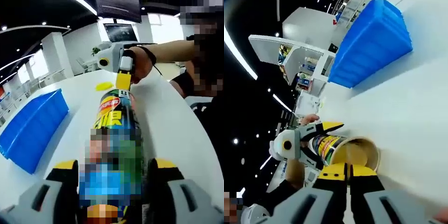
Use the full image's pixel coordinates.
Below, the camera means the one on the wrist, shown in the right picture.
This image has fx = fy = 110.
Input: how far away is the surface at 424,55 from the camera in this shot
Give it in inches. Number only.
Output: 3.3
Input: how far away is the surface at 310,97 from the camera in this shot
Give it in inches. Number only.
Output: 46.5
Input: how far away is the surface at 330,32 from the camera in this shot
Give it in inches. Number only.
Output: 89.3
